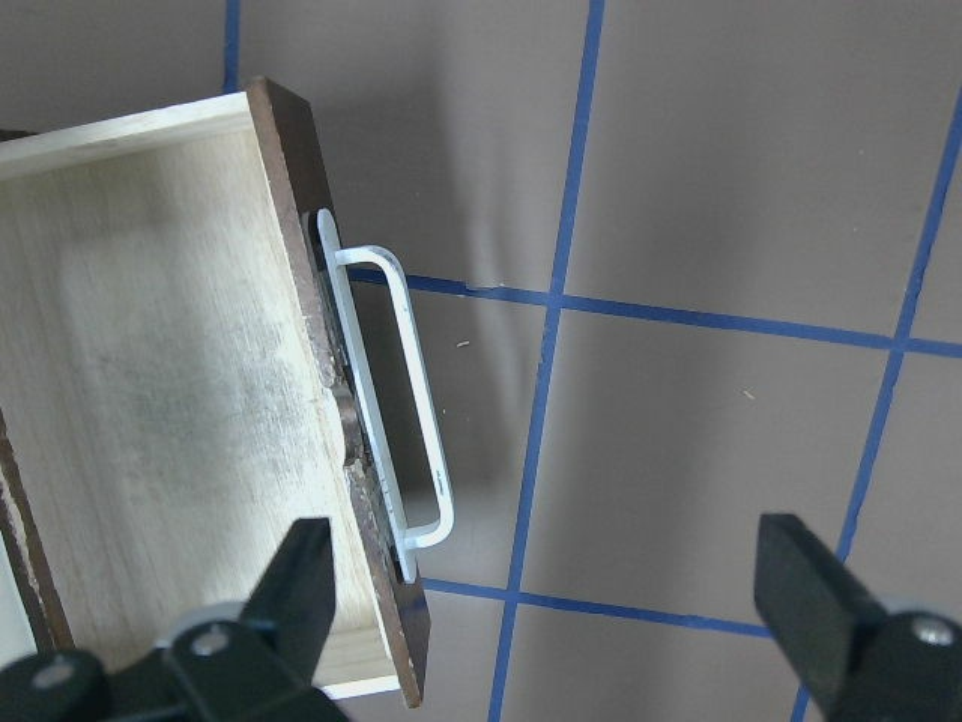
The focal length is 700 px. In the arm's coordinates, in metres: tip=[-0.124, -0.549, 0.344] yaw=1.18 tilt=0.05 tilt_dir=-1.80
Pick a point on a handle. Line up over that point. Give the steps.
Handle: at (429, 534)
Spot straight below the gripper: (544, 309)
Gap right in the image ≈ -0.062 m
Gap up in the image ≈ -0.100 m
Image right, in the arm's axes = (cos(yaw), sin(yaw)) = (cos(1.18), sin(1.18)) = (0.381, 0.925)
Image up, in the arm's axes = (-sin(yaw), cos(yaw)) = (-0.925, 0.381)
Move = gap right * image right + gap up * image up = -0.062 * (0.381, 0.925) + (-0.100) * (-0.925, 0.381) = (0.069, -0.095) m
New position = tip + move = (-0.124, -0.549) + (0.069, -0.095) = (-0.055, -0.644) m
Distance to move = sqrt(0.069^2 + (-0.095)^2) = 0.117 m
Lined up before moving (within 0.02 m)? 0.117 >= 0.02, so no
